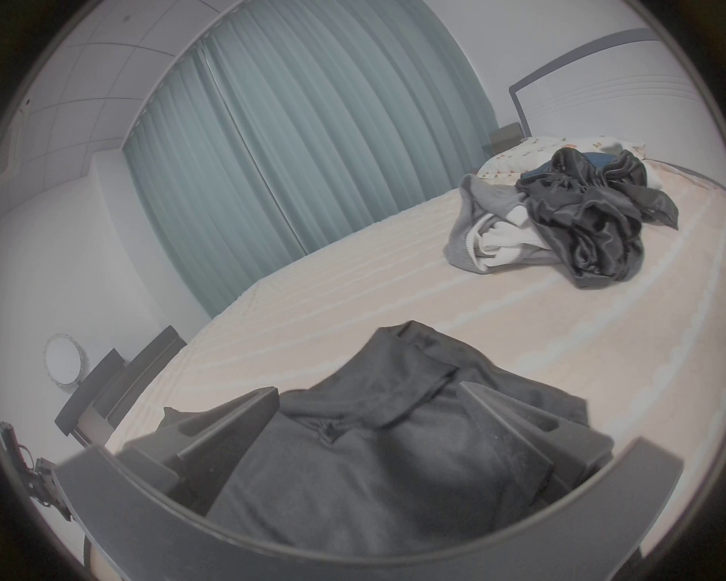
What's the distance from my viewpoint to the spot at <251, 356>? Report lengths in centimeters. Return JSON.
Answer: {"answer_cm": 33.7}
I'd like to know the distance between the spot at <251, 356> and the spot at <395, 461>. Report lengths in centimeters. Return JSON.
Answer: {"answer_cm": 33.3}
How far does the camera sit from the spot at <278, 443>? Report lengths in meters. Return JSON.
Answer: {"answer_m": 0.147}
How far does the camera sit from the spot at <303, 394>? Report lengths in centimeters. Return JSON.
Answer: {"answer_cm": 17.4}
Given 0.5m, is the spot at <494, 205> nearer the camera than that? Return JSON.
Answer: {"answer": true}
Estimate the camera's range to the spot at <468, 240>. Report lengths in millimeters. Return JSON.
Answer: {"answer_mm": 241}
